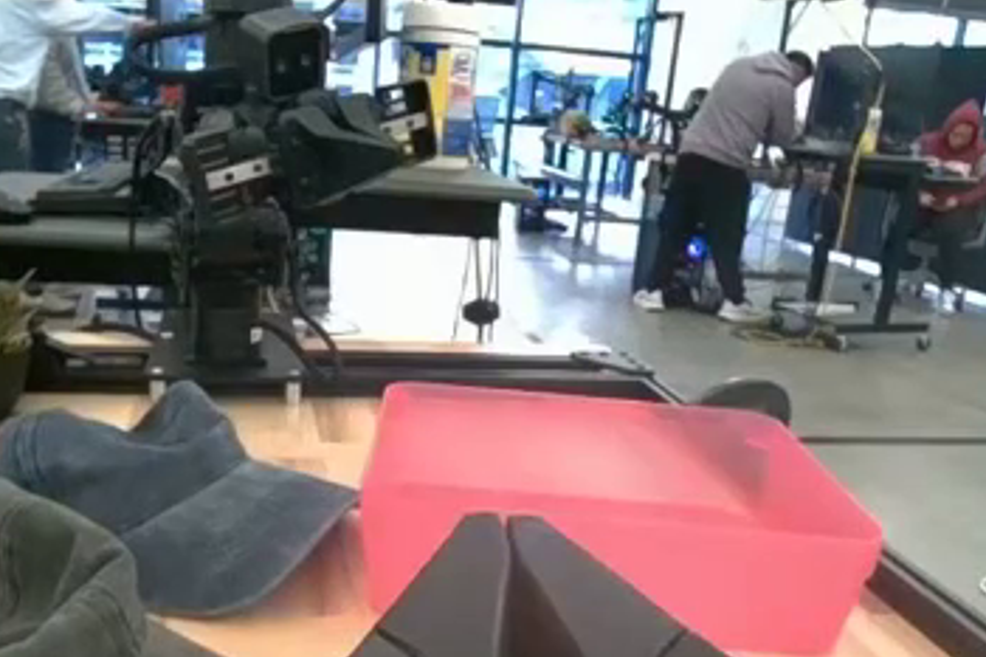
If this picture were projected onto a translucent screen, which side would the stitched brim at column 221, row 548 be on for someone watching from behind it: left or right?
right
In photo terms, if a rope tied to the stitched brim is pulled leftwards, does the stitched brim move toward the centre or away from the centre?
away from the centre
